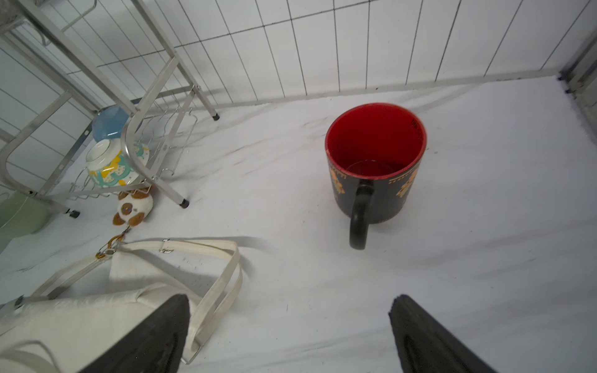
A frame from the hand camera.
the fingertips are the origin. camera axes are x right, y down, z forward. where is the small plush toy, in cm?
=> [-29.6, -2.2, 30.5]
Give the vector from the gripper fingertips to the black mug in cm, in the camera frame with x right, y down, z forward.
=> [11.3, -11.0, 17.8]
